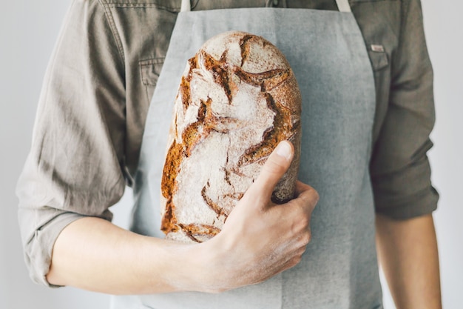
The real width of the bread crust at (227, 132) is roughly 6 in.
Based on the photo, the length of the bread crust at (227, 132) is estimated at 10 in.
